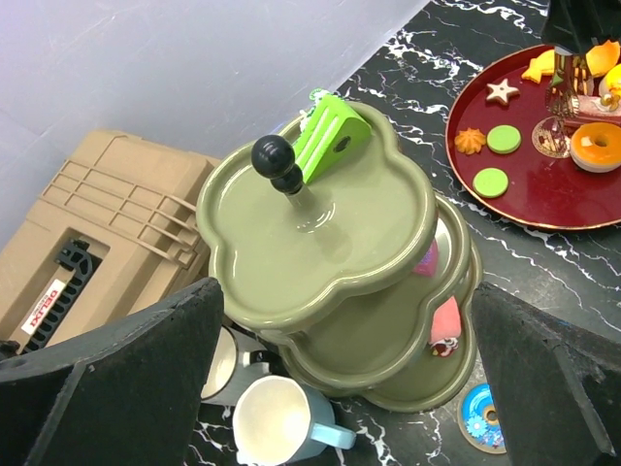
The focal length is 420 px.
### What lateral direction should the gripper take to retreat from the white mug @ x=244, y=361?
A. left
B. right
B

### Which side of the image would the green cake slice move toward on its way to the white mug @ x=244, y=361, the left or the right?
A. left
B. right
A

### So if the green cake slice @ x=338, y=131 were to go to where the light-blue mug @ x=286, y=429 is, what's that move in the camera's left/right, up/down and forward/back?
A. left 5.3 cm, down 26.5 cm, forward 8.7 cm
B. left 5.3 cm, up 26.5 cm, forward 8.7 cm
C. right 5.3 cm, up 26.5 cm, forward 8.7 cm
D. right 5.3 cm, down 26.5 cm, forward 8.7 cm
A

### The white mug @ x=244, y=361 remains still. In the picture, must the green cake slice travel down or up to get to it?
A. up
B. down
B

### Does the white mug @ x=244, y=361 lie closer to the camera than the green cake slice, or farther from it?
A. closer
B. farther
B

